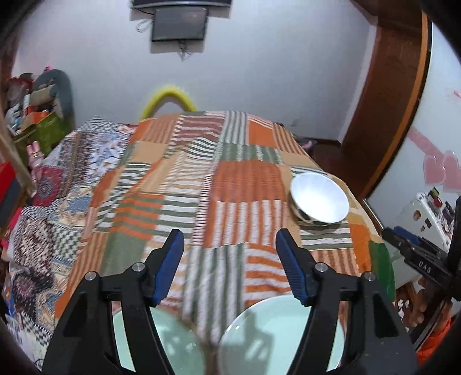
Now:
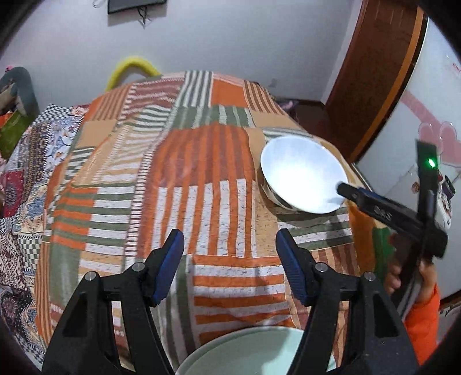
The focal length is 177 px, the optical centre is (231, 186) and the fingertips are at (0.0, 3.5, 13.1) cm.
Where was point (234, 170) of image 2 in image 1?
[272, 194]
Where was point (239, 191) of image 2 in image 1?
[276, 207]
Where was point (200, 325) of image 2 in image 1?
[248, 293]
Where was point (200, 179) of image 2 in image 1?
[248, 198]
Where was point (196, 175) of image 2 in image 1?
[245, 195]
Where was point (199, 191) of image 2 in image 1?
[248, 206]
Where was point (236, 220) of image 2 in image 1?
[275, 225]
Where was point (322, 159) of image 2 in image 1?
[333, 190]
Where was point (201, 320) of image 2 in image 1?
[249, 289]
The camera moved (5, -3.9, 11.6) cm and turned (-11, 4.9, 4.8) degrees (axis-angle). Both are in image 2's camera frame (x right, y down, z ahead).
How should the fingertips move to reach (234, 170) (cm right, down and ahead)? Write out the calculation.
Match in image 1: (272, 194)
Lens distortion: small
Without the rotation = (272, 194) rotated by (11, -4.9, -4.8) degrees = (256, 157)
Shift in x = 256 − 234 = 22 px
Pixels from centre = 256 − 231 = 25 px
Depth = (focal length × move right − pixels from centre × move ahead) ÷ shift = (177 × 5 − 25 × 11.6) ÷ 22 = (885 − 290) ÷ 22 = 595 ÷ 22 = 27.0 cm
Right of the camera = (x − centre x) × depth ÷ focal length = (234 − 231) × 27.0 ÷ 177 = 0.5 cm
Down from the camera = (y − centre y) × depth ÷ focal length = (170 − 186) × 27.0 ÷ 177 = -2.4 cm
From the fingertips = (right, down, depth) − fingertips = (0.5, -2.4, 27.0) − (0.0, 3.5, 13.1) = (0.5, -5.9, 13.9) cm
Between the fingers? no
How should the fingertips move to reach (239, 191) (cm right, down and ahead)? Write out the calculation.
Match in image 1: (276, 207)
Lens distortion: too large to triangulate
Depth by eye ≈ 23.8 cm
Right of the camera = (x − centre x) × depth ÷ focal length = (239 − 231) × 23.8 ÷ 177 = 1.1 cm
Down from the camera = (y − centre y) × depth ÷ focal length = (191 − 186) × 23.8 ÷ 177 = 0.7 cm
From the fingertips = (right, down, depth) − fingertips = (1.1, 0.7, 23.8) − (0.0, 3.5, 13.1) = (1.1, -2.8, 10.7) cm
Between the fingers? no
